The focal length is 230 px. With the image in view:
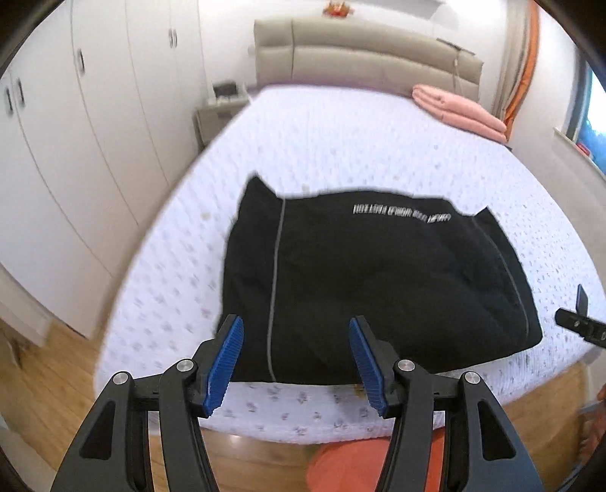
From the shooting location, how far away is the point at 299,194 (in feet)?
1.759

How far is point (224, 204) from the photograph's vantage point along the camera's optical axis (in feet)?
1.676

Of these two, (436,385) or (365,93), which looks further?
(365,93)

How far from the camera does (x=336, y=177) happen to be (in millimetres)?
590

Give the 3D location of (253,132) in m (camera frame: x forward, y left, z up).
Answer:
(0.787, 0.187, 0.486)

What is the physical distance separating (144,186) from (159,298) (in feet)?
3.760

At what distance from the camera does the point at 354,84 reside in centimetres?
137.4

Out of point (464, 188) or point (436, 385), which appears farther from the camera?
point (464, 188)

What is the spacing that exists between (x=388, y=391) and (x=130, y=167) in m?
1.418

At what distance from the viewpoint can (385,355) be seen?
0.281 feet

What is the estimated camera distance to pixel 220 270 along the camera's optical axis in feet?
1.314

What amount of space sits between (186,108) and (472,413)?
2.043 metres

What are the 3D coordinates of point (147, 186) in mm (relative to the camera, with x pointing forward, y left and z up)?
(1146, 944, 446)

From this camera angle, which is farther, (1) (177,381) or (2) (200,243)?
(2) (200,243)

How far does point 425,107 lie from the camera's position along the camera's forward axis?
1.180 m

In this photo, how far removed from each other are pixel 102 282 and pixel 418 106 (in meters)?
2.232

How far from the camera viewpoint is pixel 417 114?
1122 mm

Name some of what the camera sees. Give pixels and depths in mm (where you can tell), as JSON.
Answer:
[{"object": "beige padded headboard", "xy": [363, 56]}, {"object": "bed", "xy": [341, 144], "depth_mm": 726}, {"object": "black garment", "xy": [379, 280]}, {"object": "folded pink blanket", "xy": [458, 109], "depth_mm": 992}, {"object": "wooden floor", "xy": [41, 379]}]
